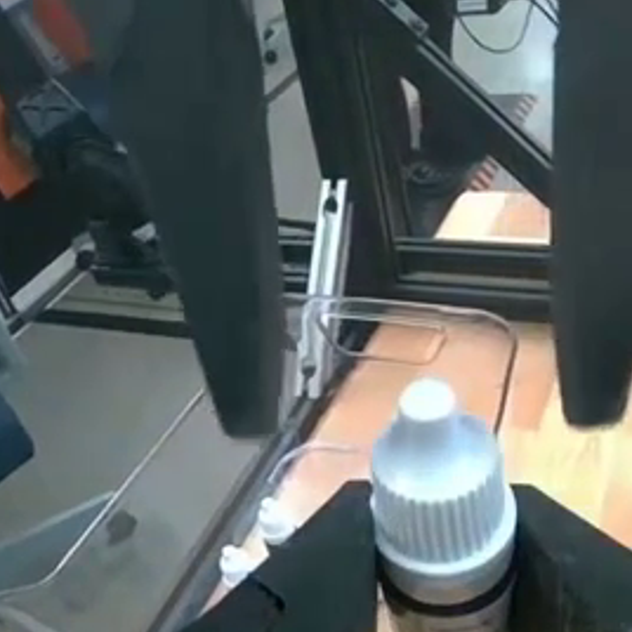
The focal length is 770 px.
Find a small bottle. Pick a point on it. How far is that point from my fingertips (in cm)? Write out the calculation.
Where the fingertips would meet: at (445, 531), depth ≈ 10.9 cm
Small bottle: at (444, 496), depth ≈ 8.5 cm
Forward = object depth - fingertip depth = 8.5 - 10.9 = -2.4 cm
Right of the fingertips ≈ -0.2 cm
Down from the fingertips ≈ -0.8 cm
Distance = √(forward² + right² + down²) = √((-2.4)² + (-0.2)² + (-0.8)²) = 2.5 cm
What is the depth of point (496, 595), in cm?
9.5
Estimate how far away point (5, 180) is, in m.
2.32
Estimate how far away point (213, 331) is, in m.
0.08
